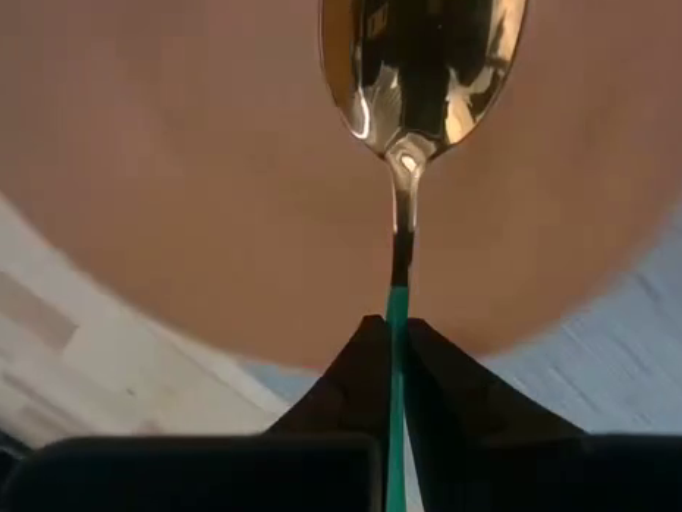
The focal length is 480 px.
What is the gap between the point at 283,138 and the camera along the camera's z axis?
18.1 centimetres

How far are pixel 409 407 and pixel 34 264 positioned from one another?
250mm

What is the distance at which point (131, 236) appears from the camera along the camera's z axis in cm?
22.9

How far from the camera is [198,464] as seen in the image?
1.40 inches

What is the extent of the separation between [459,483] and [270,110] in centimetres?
14.8

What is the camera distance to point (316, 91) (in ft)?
0.555

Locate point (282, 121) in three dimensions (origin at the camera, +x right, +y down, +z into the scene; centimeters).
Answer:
(-2.2, -5.0, 17.8)

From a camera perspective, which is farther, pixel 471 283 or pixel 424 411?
pixel 471 283

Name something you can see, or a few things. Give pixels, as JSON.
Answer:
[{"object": "bowl", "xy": [145, 166]}, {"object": "spoon", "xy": [421, 63]}]

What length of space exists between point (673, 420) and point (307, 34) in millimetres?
245

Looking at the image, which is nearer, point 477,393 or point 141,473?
point 141,473

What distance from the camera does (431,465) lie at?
0.077 metres

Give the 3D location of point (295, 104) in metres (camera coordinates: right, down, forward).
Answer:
(-0.016, -0.055, 0.173)

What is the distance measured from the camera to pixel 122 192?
0.216 m

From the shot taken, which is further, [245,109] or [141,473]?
[245,109]

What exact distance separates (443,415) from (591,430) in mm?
231

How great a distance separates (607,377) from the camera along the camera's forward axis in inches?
9.22

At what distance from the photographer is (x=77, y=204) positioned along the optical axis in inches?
8.91
